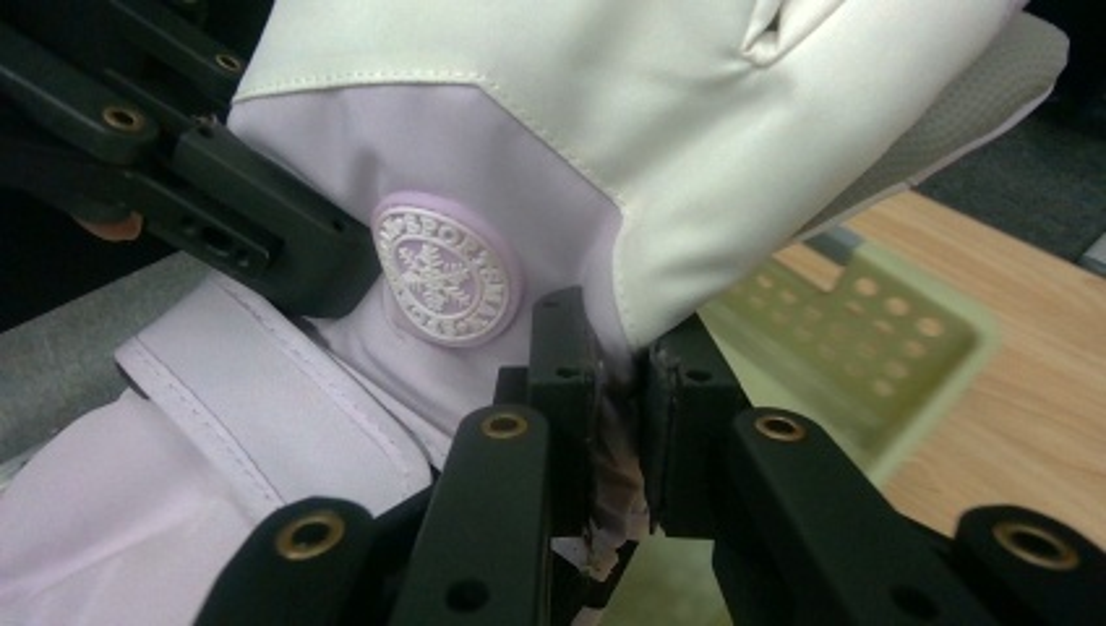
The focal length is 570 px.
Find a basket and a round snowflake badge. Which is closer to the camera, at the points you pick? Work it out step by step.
Basket: pixel (859, 345), depth ≈ 27.5 cm
Round snowflake badge: pixel (447, 269), depth ≈ 10.0 cm
Comparison: 10.0 < 27.5
Closer: round snowflake badge
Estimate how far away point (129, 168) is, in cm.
9.6
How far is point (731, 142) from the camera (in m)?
0.080
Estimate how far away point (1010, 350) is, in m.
0.310
